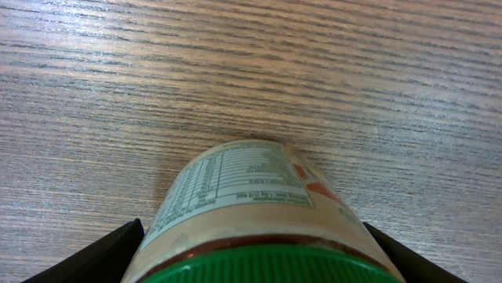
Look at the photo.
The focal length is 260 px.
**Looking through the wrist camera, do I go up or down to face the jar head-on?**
up

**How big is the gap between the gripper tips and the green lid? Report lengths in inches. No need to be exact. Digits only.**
2

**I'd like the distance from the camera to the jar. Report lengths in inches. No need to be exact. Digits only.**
2

